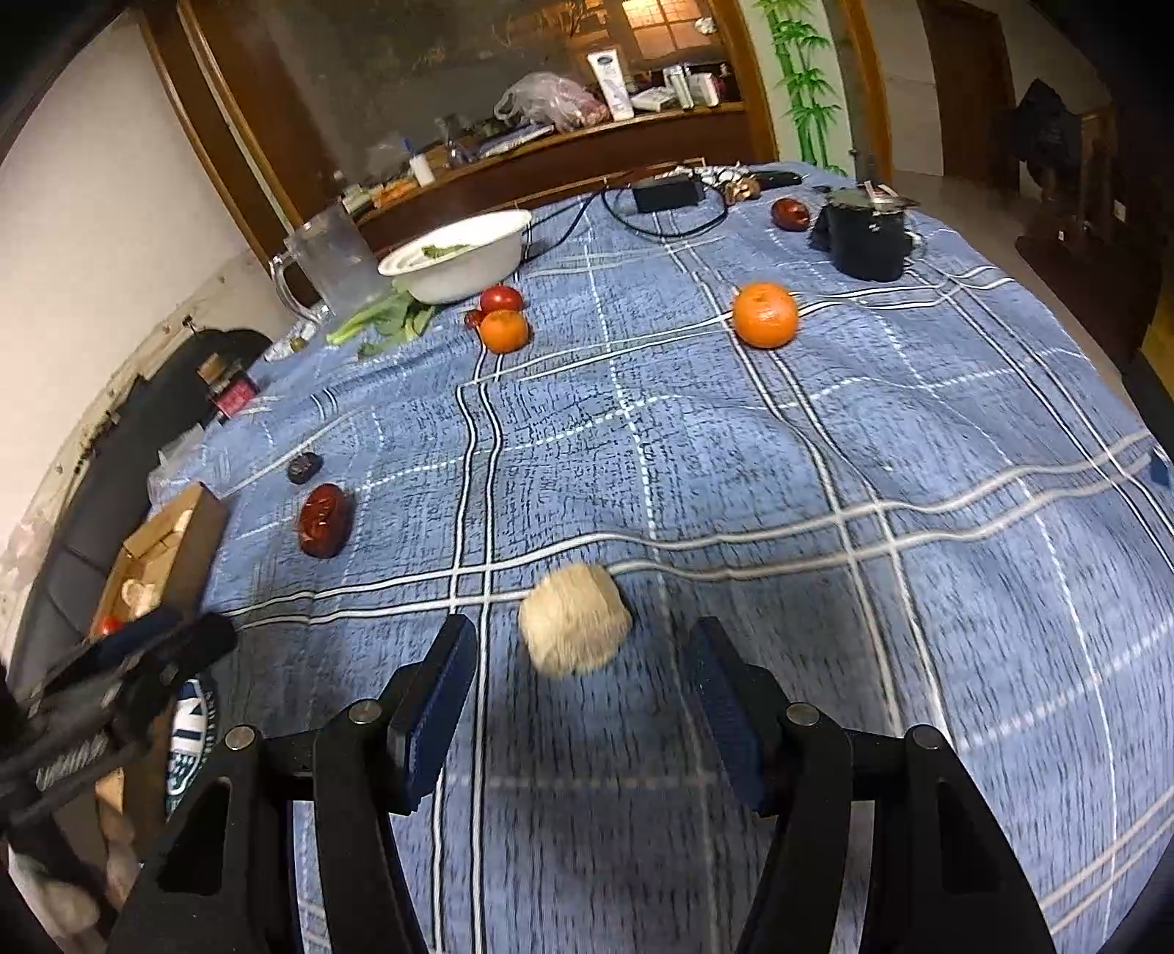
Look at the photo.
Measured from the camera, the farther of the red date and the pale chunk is the red date.
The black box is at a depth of 8 inches.
